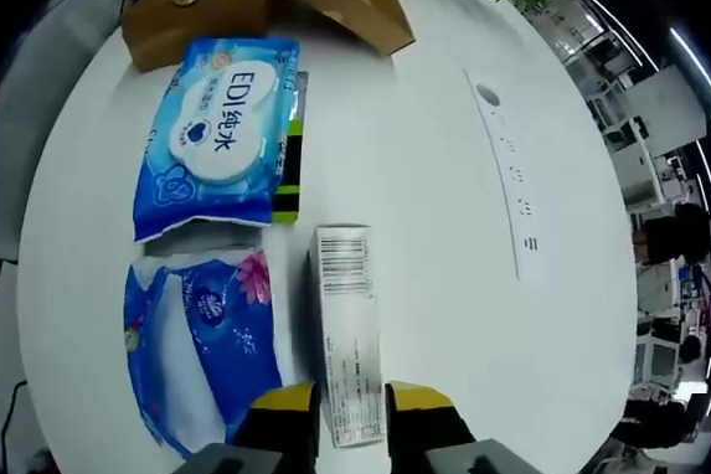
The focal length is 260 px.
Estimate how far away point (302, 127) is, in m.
0.190
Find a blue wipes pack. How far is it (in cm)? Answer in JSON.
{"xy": [215, 155], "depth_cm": 13.9}
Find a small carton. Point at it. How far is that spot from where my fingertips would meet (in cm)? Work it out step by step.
Where the fingertips would meet: pixel (374, 376), depth ≈ 12.8 cm
Small carton: pixel (344, 289), depth ≈ 12.3 cm
Ahead = object depth − fingertip depth = 12.3 − 12.8 = -0.5 cm
Right of the fingertips ≈ -1.5 cm
Down from the fingertips ≈ -4.6 cm
Total distance = √(ahead² + right² + down²) = √((-0.5)² + (-1.5)² + (-4.6)²) = 4.9 cm
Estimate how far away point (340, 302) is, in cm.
12.2
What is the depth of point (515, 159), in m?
0.256
